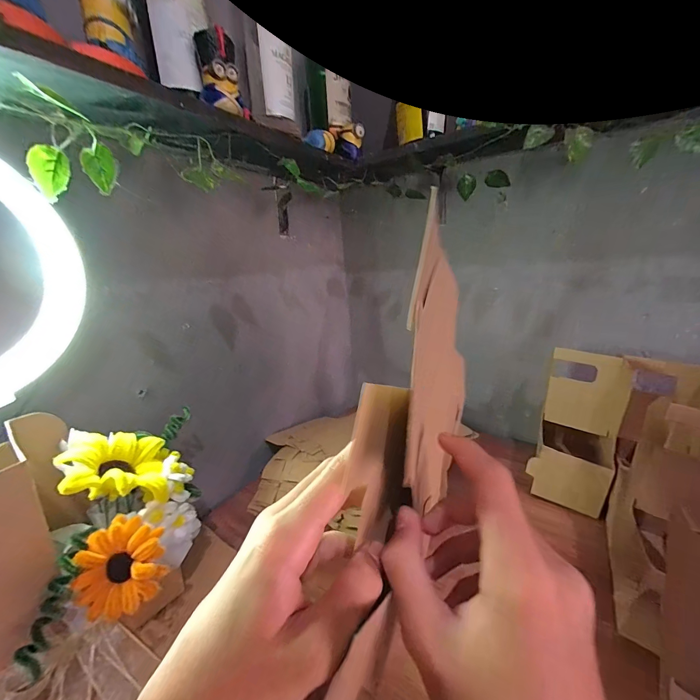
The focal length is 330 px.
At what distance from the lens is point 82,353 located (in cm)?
38.6

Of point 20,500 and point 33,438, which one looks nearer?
point 20,500

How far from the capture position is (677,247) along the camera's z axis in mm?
510

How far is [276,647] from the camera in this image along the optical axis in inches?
5.20

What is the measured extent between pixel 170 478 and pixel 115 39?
0.420 m

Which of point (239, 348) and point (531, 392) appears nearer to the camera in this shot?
point (239, 348)

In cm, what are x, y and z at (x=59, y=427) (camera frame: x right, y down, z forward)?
(-29.3, 7.8, 33.6)

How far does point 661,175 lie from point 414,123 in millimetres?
385

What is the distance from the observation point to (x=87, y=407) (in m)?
0.403

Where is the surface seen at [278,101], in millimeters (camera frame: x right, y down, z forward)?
(-117, -406, 543)

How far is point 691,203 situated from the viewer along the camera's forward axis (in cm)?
48.6

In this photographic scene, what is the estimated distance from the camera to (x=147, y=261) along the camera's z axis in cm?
44.5

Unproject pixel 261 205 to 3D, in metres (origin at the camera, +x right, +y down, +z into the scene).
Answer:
(-0.167, -0.273, 0.625)

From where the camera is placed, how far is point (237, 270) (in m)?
0.595

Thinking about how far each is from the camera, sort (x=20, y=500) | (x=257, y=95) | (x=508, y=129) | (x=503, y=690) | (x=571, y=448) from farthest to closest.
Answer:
(x=571, y=448) → (x=257, y=95) → (x=508, y=129) → (x=20, y=500) → (x=503, y=690)

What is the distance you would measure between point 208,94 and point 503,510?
522 millimetres

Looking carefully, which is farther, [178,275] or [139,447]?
[178,275]

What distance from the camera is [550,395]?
577 millimetres

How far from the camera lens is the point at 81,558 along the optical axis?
28.5cm

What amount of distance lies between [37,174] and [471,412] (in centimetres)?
79.3

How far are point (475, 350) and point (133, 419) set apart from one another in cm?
64.5

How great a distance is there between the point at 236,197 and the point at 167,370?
1.013 feet

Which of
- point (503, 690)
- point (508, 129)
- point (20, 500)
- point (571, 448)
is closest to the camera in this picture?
point (503, 690)
